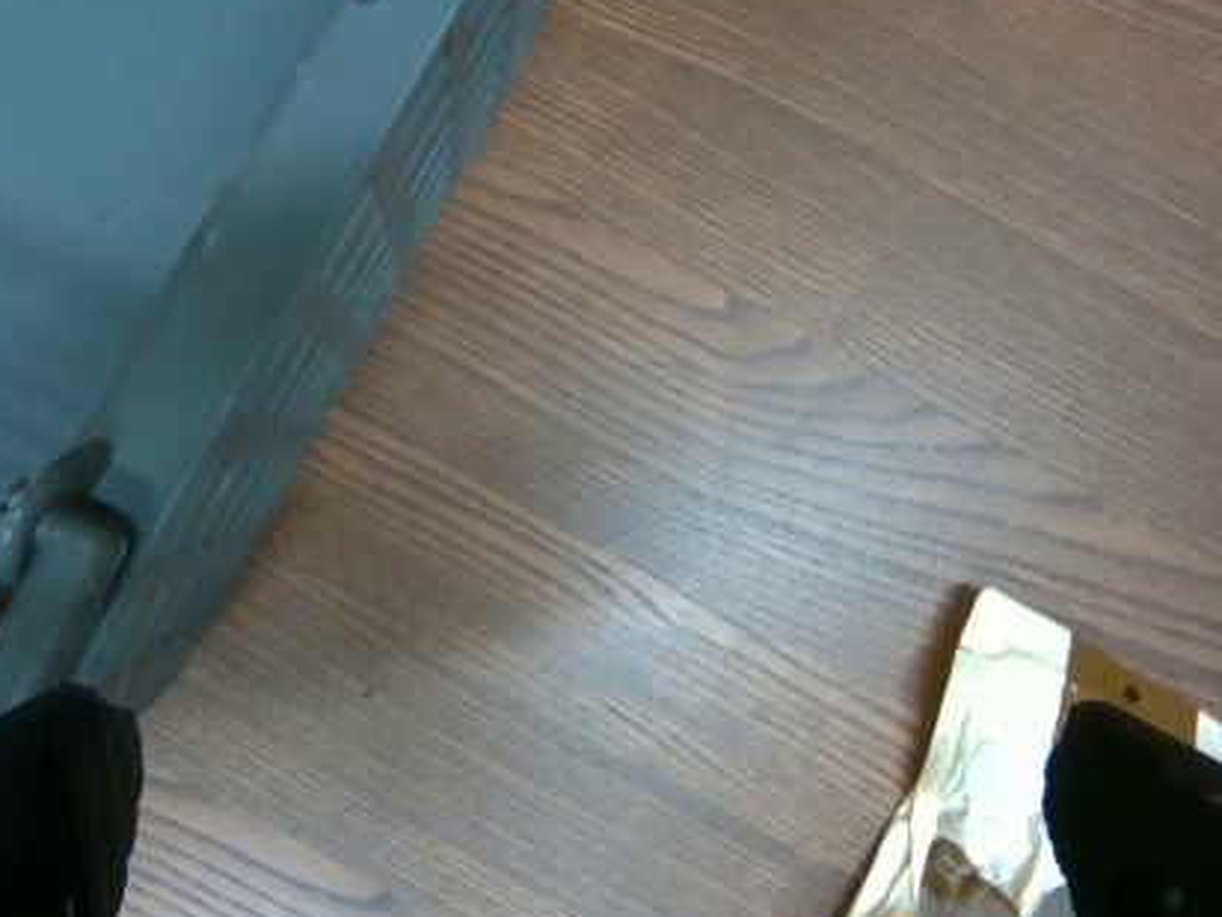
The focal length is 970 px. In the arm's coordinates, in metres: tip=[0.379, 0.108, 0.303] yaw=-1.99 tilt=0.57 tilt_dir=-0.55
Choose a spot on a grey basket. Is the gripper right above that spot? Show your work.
Grey basket: pixel (63, 108)
Spot straight below the gripper: (521, 561)
Gap right in the image ≈ -0.192 m
Gap up in the image ≈ 0.185 m
Image right, in the arm's axes = (cos(yaw), sin(yaw)) = (cos(-1.99), sin(-1.99)) = (-0.407, -0.913)
Image up, in the arm's axes = (-sin(yaw), cos(yaw)) = (0.913, -0.407)
Move = gap right × image right + gap up × image up = -0.192 × (-0.407, -0.913) + 0.185 × (0.913, -0.407) = (0.247, 0.100) m
Goal = tip + move = (0.379, 0.108) + (0.247, 0.100) = (0.626, 0.208) m
Distance to move = √(0.247² + 0.100²) = 0.266 m
Lined up (within 0.02 m)? 0.266 ≥ 0.02, so no
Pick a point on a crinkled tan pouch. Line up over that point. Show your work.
Crinkled tan pouch: pixel (968, 876)
Spot straight below the gripper: (521, 561)
Gap right in the image ≈ 0.187 m
Gap up in the image ≈ -0.129 m
Image right, in the arm's axes = (cos(yaw), sin(yaw)) = (cos(-1.99), sin(-1.99)) = (-0.407, -0.913)
Image up, in the arm's axes = (-sin(yaw), cos(yaw)) = (0.913, -0.407)
Move = gap right × image right + gap up × image up = 0.187 × (-0.407, -0.913) + (-0.129) × (0.913, -0.407) = (-0.194, -0.118) m
Goal = tip + move = (0.379, 0.108) + (-0.194, -0.118) = (0.185, -0.010) m
Distance to move = √((-0.194)² + (-0.118)²) = 0.227 m
Lined up already (within 0.02 m)? 0.227 ≥ 0.02, so no
